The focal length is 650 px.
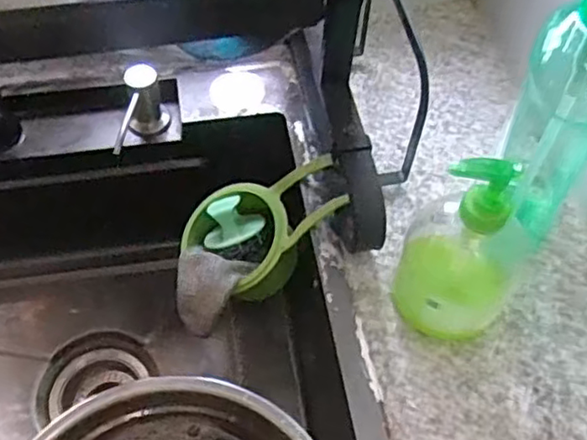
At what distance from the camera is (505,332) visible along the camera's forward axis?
51.1cm

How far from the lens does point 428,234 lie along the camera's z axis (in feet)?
1.638

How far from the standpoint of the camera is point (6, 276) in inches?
29.23

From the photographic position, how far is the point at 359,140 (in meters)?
0.512

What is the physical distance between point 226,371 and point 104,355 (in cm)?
14.2

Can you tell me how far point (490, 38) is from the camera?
0.698 metres

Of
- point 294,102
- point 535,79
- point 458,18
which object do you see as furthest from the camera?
point 458,18

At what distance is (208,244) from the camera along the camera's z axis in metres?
0.628

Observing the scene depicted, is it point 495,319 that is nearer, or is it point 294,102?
point 495,319

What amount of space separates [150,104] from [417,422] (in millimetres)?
387

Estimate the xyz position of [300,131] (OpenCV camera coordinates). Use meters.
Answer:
(0.006, -0.085, 0.621)

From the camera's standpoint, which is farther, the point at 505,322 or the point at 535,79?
the point at 505,322

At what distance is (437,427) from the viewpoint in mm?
467

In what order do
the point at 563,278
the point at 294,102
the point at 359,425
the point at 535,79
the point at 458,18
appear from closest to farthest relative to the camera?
the point at 535,79, the point at 359,425, the point at 563,278, the point at 294,102, the point at 458,18

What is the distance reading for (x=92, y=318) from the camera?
28.81 inches

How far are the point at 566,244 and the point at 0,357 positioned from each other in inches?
23.07

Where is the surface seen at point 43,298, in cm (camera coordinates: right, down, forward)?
(-28.9, 9.1, 73.8)

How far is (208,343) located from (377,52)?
36.6 centimetres

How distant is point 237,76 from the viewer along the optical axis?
648mm

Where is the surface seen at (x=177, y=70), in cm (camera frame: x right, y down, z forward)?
(-11.7, -15.1, 65.1)

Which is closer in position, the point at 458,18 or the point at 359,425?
the point at 359,425

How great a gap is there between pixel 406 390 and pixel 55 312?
0.435m

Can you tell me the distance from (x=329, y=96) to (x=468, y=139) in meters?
0.157
